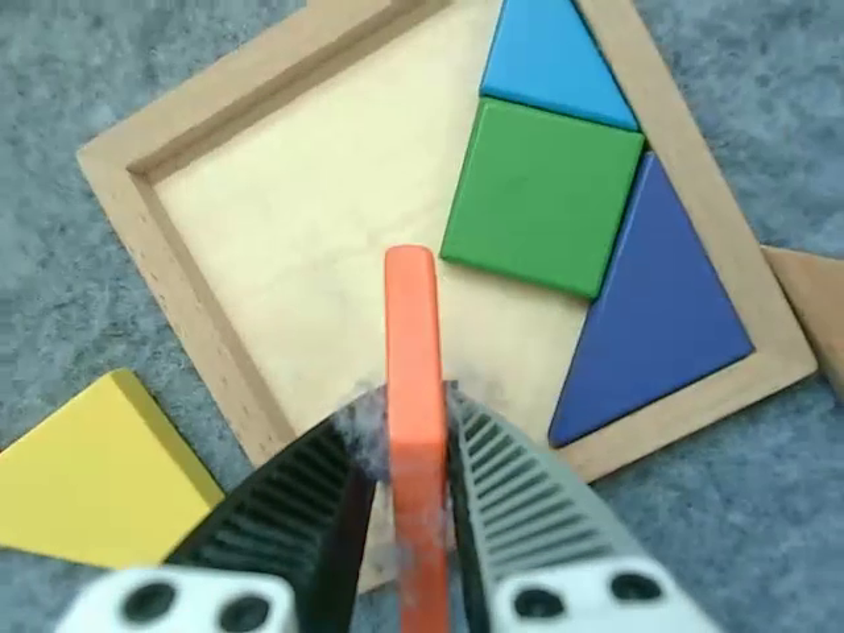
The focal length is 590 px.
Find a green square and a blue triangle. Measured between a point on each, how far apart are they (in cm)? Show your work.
Green square: at (546, 177), depth ≈ 12.3 cm
Blue triangle: at (546, 65), depth ≈ 12.1 cm
Difference across the image ≈ 2.2 cm
Depth difference = 12.3 - 12.1 = 0.2 cm
Straight-line distance = √(difference across the image² + depth difference²) = √(2.2² + 0.2²) = 2.2 cm
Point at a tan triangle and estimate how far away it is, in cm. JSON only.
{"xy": [810, 277], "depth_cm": 12.0}
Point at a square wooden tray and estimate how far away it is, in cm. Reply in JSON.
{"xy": [256, 191], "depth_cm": 13.4}
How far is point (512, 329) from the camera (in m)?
0.13
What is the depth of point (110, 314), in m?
0.14
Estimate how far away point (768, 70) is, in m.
0.12
